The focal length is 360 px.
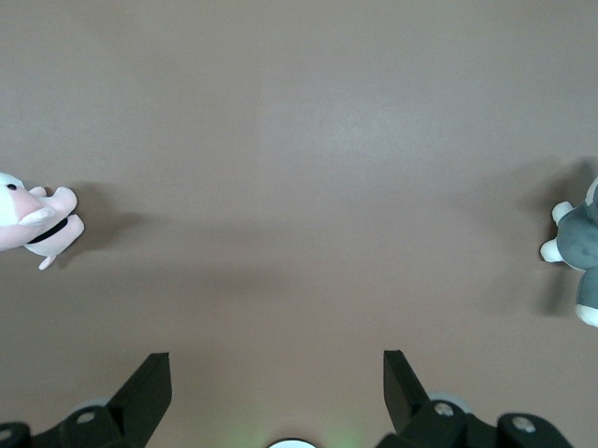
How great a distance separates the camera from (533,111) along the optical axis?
62.5cm

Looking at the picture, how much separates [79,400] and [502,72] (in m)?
0.997

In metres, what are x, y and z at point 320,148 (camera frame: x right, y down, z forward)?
(0.034, -0.135, 0.637)

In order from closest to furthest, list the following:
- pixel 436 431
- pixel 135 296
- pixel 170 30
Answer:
pixel 436 431
pixel 170 30
pixel 135 296

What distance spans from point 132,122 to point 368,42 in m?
0.431

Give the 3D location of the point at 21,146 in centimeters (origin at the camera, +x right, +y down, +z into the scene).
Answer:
(-49.5, -14.1, 63.3)

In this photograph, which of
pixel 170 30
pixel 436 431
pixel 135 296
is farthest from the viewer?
pixel 135 296

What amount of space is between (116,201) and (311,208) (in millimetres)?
352

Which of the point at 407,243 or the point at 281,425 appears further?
the point at 281,425

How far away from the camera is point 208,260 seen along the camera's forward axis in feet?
2.185

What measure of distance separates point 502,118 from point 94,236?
2.492 ft

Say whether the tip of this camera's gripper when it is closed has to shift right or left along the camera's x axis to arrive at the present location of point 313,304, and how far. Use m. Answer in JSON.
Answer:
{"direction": "right", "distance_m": 0.034}

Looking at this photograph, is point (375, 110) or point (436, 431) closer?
point (436, 431)

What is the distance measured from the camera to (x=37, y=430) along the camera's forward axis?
2.345 ft

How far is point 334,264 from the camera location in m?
0.666

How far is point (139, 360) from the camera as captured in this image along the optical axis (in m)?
0.694

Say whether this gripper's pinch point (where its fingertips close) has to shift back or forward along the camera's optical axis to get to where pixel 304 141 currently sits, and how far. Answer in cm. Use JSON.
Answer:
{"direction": "forward", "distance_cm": 47.1}

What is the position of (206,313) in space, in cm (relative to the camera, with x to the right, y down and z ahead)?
(-17.8, 16.5, 68.1)

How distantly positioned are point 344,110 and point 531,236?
41.2 cm

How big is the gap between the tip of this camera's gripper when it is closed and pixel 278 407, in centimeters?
62.3

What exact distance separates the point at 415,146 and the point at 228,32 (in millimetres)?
375

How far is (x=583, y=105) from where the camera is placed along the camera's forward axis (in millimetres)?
623

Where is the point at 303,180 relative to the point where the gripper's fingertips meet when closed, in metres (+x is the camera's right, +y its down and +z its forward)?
(0.014, -0.140, 0.481)

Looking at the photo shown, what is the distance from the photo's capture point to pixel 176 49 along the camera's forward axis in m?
0.611

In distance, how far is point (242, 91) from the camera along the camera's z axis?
24.50 inches

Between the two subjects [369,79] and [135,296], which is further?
[135,296]

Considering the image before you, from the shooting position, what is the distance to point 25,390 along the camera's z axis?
702 millimetres
